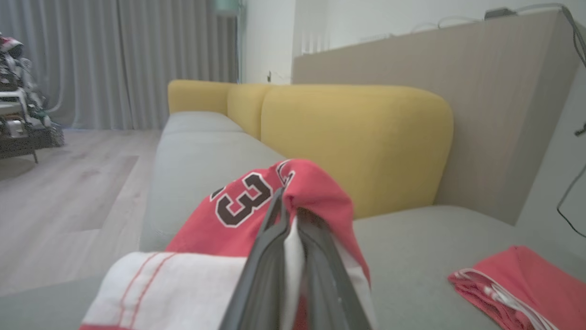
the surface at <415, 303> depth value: 29.7 cm
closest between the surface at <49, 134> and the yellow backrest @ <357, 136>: the yellow backrest @ <357, 136>
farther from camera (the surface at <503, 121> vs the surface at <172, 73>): the surface at <172, 73>
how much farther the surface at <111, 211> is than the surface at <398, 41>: 21.1 cm
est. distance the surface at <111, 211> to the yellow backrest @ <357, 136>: 125.6 cm
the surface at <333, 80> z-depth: 135.2 cm
